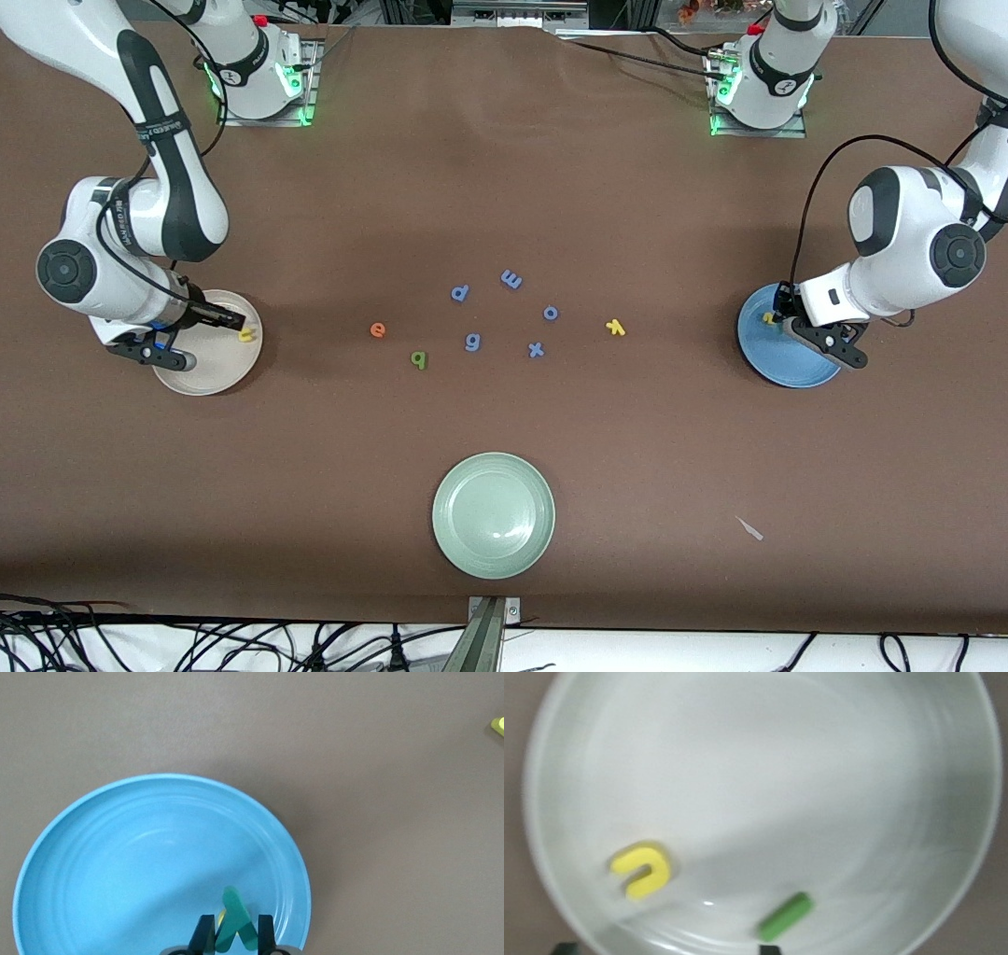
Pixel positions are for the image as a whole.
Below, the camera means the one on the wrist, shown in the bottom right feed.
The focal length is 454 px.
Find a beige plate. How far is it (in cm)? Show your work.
Location: (792, 731)
Edges: (525, 819), (999, 742)
Size in pixels = sqrt((999 - 525)^2 + (819 - 742)^2) = 480 px
Physical size ≈ 19.5 cm
Distance = focal length * physical size / size in pixels = 454 * 19.5 / 480 = 18.4 cm
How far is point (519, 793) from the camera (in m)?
0.209
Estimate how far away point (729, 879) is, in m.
0.221
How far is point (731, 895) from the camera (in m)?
0.223
